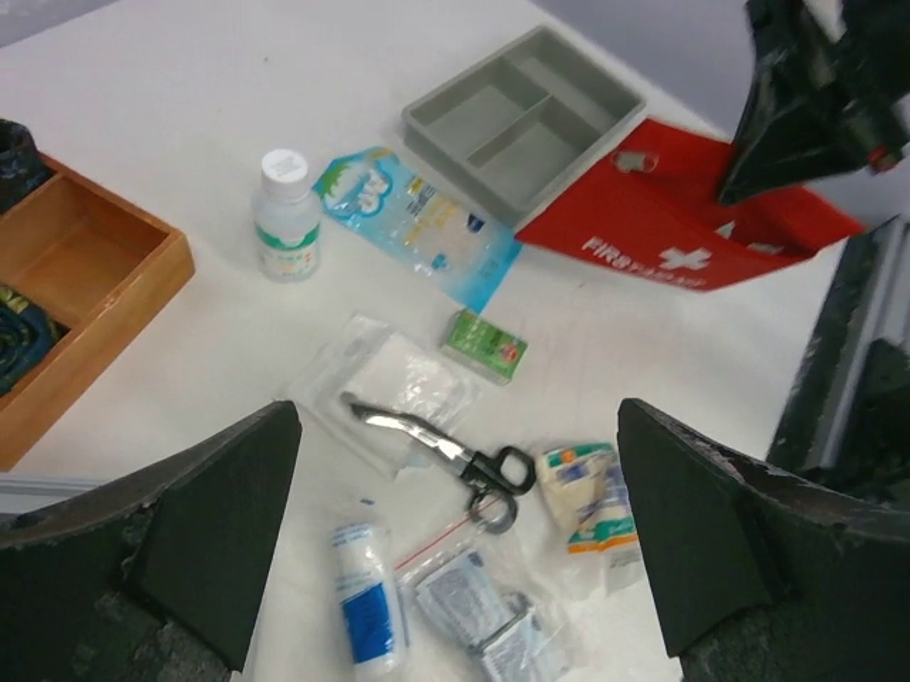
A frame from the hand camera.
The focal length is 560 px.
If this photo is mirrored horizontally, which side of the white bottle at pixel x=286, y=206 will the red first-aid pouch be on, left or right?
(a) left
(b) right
(a) left
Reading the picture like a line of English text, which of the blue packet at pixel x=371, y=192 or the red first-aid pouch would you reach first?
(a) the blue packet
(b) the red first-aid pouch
(a) the blue packet
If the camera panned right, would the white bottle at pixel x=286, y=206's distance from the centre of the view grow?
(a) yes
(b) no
(a) yes
